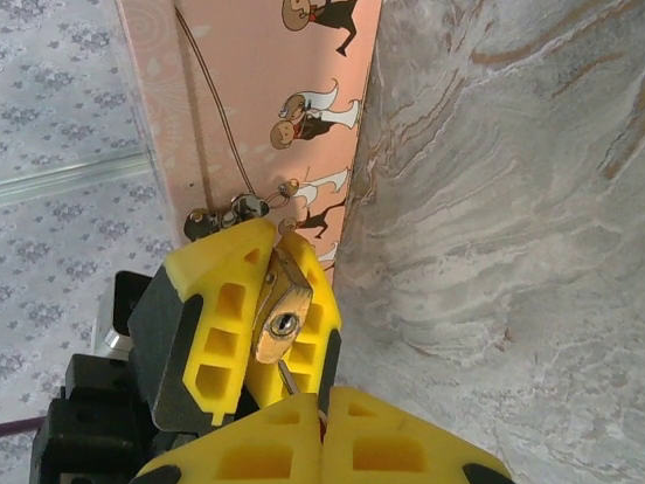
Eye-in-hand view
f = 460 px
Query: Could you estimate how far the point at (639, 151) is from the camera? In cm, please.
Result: It's 9.3 centimeters away.
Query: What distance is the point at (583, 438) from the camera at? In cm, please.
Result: 13.1 centimeters, roughly.
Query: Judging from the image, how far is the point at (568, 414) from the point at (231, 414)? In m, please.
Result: Looks like 0.101 meters.
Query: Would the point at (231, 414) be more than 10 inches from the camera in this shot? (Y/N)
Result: N.
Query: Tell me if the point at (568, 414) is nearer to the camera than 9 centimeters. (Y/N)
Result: N.
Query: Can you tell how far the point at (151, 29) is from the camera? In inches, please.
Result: It's roughly 4.9 inches from the lens.
